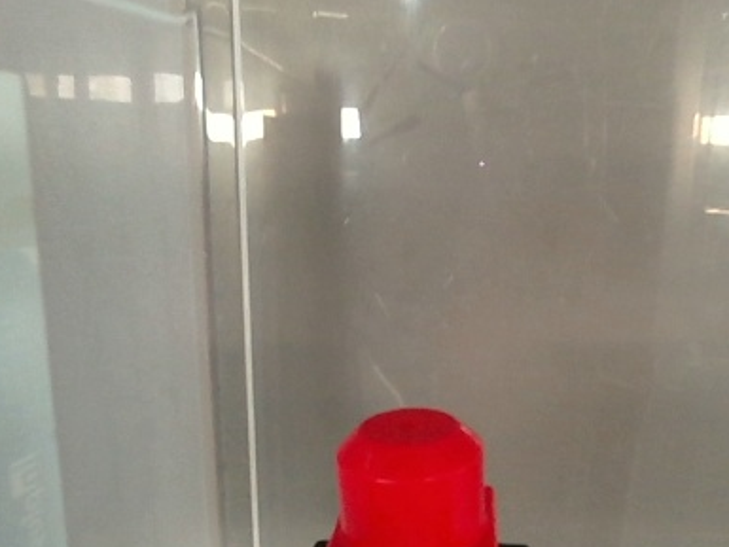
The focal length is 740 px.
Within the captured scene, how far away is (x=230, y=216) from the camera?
0.230 metres

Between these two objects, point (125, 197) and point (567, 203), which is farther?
point (125, 197)

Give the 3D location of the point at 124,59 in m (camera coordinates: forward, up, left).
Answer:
(0.229, 0.061, 0.068)

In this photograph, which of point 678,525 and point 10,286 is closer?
point 678,525

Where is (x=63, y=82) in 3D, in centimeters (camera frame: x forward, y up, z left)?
(23.4, 5.5, 8.7)

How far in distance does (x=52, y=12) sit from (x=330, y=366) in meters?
0.130

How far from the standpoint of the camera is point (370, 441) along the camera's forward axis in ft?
0.429

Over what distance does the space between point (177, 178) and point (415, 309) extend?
81mm

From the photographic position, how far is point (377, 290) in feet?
0.735

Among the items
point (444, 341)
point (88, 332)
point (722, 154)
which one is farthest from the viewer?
point (88, 332)

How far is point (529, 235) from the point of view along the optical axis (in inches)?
8.35

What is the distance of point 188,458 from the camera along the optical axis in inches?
9.72

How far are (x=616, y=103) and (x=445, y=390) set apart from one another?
3.86 inches

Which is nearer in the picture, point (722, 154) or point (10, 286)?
point (722, 154)

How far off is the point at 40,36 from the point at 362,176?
0.335ft

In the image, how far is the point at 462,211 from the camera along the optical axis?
215 mm

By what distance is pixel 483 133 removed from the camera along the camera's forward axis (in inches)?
8.28

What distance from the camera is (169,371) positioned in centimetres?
24.3

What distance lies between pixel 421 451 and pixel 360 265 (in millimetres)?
104

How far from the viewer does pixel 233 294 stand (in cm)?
23.4

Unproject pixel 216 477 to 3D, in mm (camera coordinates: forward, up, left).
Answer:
(246, -68, 48)

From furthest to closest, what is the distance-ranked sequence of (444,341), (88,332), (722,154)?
(88,332) > (444,341) > (722,154)
